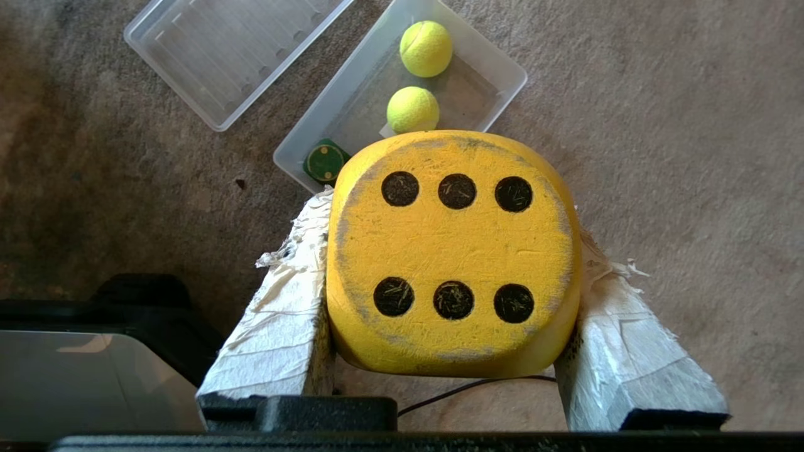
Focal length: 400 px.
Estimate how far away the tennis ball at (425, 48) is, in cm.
46.5
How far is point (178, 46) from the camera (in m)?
0.545
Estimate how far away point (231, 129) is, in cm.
55.6
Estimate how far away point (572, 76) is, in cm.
54.4
